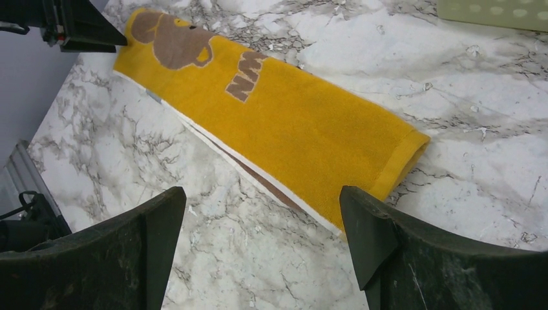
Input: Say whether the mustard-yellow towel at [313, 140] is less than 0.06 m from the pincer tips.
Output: No
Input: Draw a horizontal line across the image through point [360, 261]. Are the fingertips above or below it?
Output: Above
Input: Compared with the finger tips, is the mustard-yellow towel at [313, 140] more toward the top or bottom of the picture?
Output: Top
